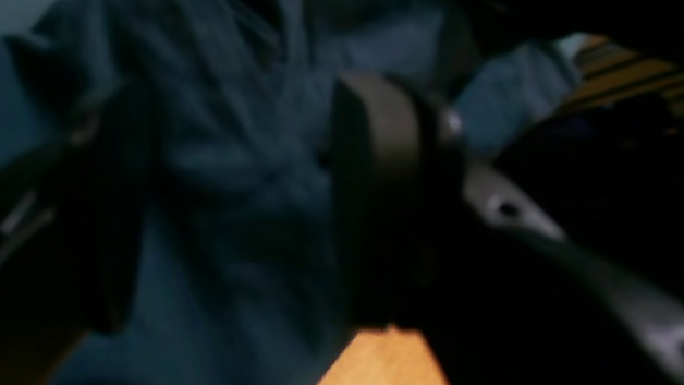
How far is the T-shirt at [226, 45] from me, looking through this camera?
~20.3 centimeters
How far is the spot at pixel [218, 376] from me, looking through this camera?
~20.1 centimeters
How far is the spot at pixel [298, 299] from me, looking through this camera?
~22.1 centimeters
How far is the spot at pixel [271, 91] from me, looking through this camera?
~21.3 centimeters
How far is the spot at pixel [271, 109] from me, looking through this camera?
~21.2 centimeters
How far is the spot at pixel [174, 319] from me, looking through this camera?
~19.5 centimeters
